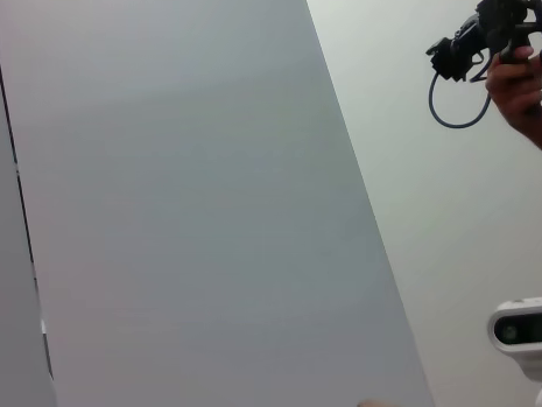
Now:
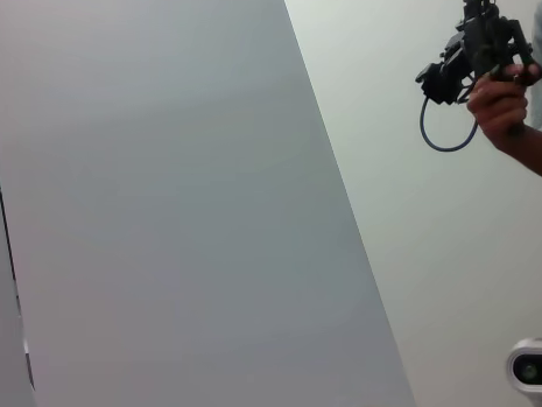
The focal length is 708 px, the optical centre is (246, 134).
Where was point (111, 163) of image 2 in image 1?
[127, 147]
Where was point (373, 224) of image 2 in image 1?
[388, 209]
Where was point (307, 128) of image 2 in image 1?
[322, 113]
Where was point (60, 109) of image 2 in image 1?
[76, 92]
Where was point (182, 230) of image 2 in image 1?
[197, 213]
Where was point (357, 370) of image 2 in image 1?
[371, 353]
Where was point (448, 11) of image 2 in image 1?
out of view
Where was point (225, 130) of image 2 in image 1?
[241, 114]
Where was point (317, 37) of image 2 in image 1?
[333, 22]
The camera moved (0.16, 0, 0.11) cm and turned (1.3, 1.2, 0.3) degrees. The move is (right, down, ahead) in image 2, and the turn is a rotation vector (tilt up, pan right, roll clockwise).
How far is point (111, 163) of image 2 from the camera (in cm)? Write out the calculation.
Match in image 1: (127, 147)
Lens distortion: small
Without the rotation = (127, 147) rotated by (-1.3, -1.2, -0.3) degrees = (112, 164)
Parallax in x = 112 - 111 = 1 px, too small to triangulate
Depth ≈ 90.0 cm
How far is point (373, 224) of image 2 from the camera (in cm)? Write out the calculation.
Match in image 1: (388, 209)
Lens distortion: small
Without the rotation = (388, 209) rotated by (-1.3, -1.2, -0.3) degrees = (373, 224)
Parallax in x = 373 - 373 = 0 px, too small to triangulate
Depth ≈ 286.1 cm
